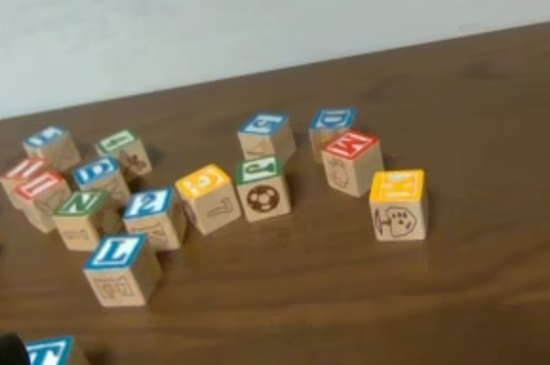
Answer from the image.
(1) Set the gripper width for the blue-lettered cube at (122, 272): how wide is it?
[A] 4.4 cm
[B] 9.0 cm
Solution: [A]
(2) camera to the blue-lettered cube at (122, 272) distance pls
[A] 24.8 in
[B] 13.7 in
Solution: [B]
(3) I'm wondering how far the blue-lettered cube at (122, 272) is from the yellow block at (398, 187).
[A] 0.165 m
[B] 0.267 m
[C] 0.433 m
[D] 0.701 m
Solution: [A]
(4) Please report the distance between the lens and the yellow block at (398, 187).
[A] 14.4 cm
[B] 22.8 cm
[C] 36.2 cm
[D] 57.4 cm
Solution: [C]
